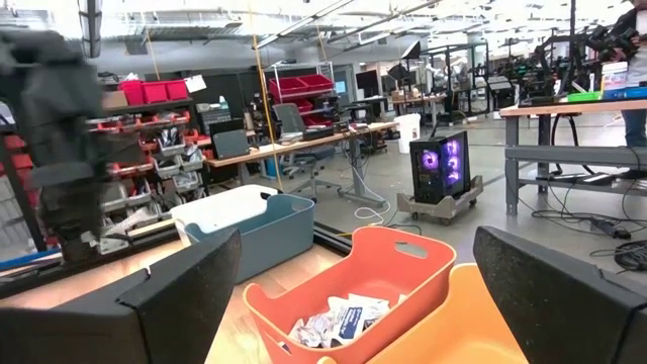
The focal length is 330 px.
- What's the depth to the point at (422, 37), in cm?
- 501.4 centimeters
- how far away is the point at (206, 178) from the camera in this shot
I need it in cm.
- 207.9 centimeters
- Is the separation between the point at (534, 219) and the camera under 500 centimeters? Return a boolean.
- true
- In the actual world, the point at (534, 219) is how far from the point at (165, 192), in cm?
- 238.3 centimeters
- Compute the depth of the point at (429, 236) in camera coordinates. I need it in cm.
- 220.6 centimeters
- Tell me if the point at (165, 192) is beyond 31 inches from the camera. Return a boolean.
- true
